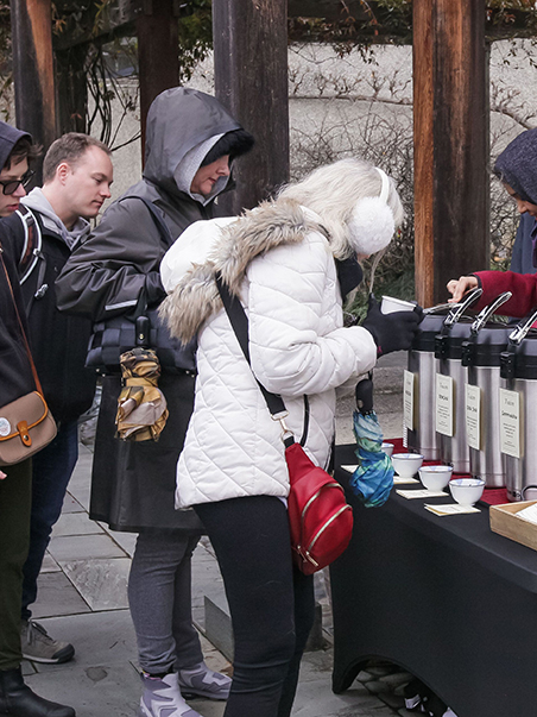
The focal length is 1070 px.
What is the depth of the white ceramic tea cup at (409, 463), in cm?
281.1
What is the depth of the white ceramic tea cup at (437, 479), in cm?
268.8
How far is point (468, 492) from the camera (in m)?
2.564
